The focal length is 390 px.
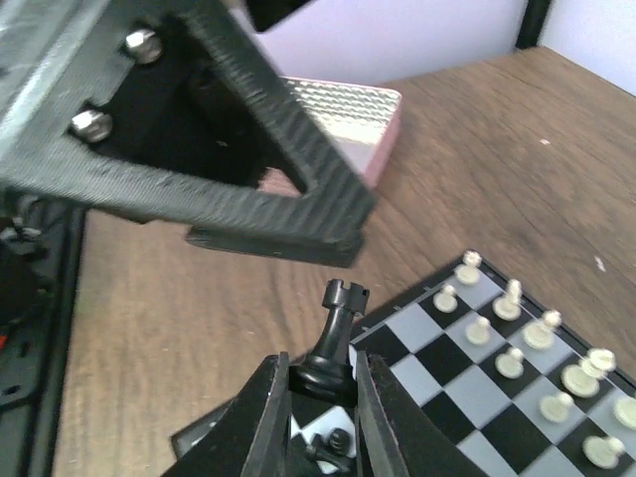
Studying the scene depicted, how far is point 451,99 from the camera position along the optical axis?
0.537m

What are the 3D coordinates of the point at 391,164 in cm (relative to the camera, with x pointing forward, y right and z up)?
(45.7, 8.8, 8.7)

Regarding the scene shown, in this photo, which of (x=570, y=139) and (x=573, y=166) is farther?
(x=570, y=139)

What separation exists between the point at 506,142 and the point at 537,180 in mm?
72

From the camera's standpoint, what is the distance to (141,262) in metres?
0.388

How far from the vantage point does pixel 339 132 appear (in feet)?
1.686

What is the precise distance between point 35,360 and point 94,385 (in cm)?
5.6

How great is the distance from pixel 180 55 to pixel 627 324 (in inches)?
14.42

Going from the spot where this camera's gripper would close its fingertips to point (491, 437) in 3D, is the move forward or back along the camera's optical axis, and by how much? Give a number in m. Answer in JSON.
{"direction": "forward", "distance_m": 0.148}

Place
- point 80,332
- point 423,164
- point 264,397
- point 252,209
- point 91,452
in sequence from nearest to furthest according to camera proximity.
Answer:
point 264,397, point 252,209, point 91,452, point 80,332, point 423,164

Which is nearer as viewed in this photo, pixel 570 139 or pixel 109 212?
pixel 109 212

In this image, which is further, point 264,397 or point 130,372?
point 130,372

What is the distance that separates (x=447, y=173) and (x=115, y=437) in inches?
15.74

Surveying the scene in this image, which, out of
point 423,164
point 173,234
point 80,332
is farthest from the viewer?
point 423,164

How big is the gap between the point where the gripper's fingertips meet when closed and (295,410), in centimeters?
19.1

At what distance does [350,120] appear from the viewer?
516 millimetres

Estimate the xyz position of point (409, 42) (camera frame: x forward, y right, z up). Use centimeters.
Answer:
(62.6, 15.2, 31.9)

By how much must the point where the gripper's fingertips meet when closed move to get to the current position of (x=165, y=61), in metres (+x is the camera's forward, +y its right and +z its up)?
(0.001, -0.039, 0.079)

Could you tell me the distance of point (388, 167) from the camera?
45.3cm

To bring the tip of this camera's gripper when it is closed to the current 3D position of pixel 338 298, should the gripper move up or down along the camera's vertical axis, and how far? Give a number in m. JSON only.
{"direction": "up", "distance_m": 0.020}

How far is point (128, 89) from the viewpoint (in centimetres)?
9.4

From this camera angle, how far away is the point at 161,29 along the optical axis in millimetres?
92

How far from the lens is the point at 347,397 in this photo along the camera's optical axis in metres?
0.086

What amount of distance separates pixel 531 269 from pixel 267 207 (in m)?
0.325

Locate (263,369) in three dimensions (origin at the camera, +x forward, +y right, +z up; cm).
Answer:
(8.3, -1.1, -2.8)

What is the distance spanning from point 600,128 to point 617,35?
0.184m

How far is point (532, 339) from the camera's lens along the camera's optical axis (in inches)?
10.96
